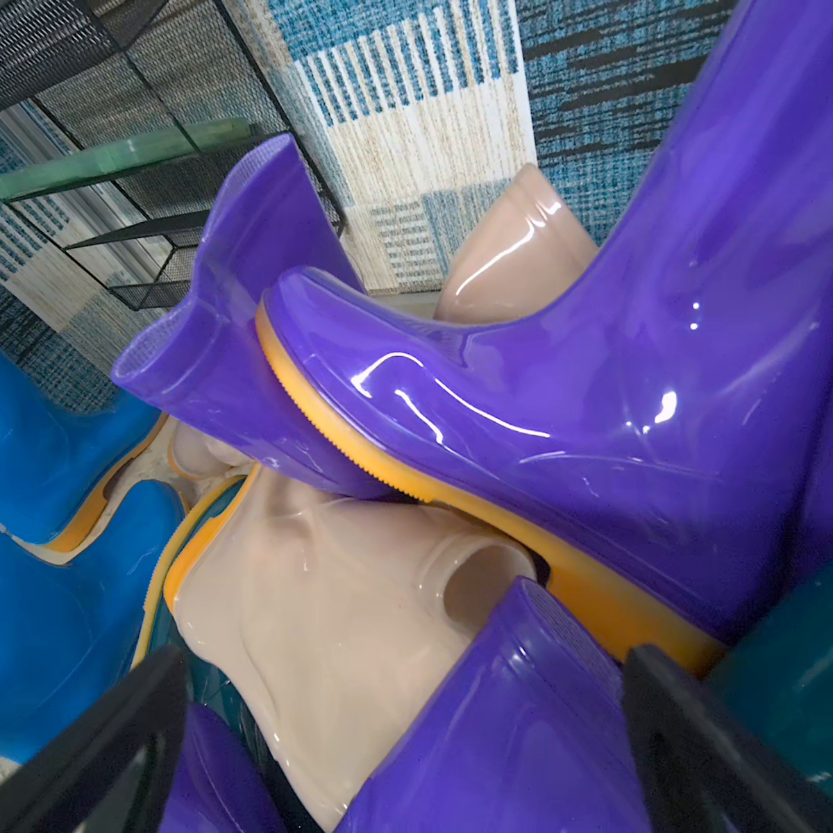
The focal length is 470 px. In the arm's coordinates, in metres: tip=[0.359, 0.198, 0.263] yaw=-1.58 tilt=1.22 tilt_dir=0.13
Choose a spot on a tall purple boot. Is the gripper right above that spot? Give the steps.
Tall purple boot: at (193, 366)
Spot straight below the gripper: (501, 754)
Gap right in the picture: about -0.084 m
Gap up in the picture: about 0.104 m
Picture right, in the arm's axes = (cos(yaw), sin(yaw)) = (cos(-1.58), sin(-1.58)) = (-0.009, -1.000)
Picture up, in the arm's axes = (-sin(yaw), cos(yaw)) = (1.000, -0.009)
Move = gap right * picture right + gap up * picture up = -0.084 * (-0.009, -1.000) + 0.104 * (1.000, -0.009) = (0.105, 0.083) m
Goal = tip + move = (0.359, 0.198) + (0.105, 0.083) = (0.464, 0.281) m
Length of the move = sqrt(0.105^2 + 0.083^2) = 0.134 m
Lined up (within 0.02 m)? 0.134 >= 0.02, so no
